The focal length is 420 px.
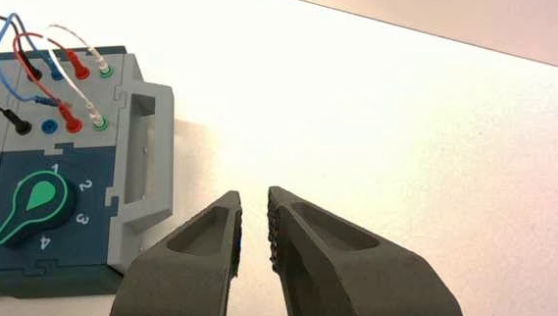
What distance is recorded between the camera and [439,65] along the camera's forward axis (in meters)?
0.511

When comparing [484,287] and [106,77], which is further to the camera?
[484,287]

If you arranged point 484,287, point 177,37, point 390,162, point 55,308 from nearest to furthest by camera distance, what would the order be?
point 55,308
point 484,287
point 390,162
point 177,37

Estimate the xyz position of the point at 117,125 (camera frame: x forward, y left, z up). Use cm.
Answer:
(35.1, 14.2, 2.9)

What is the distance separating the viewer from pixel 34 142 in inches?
13.28

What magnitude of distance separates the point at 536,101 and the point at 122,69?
0.452 m

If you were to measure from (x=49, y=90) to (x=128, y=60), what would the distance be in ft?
0.256

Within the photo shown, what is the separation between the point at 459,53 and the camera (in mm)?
520

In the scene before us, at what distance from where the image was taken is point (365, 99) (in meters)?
0.484

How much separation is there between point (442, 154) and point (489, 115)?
0.079 meters

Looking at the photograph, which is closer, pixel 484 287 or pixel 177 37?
pixel 484 287

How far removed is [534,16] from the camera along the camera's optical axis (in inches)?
21.55

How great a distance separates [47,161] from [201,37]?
0.250 metres

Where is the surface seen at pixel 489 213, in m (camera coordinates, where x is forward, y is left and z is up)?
(0.440, -0.205, -0.053)

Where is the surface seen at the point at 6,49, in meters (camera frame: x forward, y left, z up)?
(0.472, 0.338, 0.134)

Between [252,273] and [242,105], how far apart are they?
183mm

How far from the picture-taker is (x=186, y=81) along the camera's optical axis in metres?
0.476

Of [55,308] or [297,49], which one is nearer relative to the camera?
[55,308]

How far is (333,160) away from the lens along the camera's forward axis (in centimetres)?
44.9

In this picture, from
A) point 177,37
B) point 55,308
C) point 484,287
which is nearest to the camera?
point 55,308

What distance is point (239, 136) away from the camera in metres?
0.452

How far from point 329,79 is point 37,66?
0.312 metres

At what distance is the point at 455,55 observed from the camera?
0.519 m
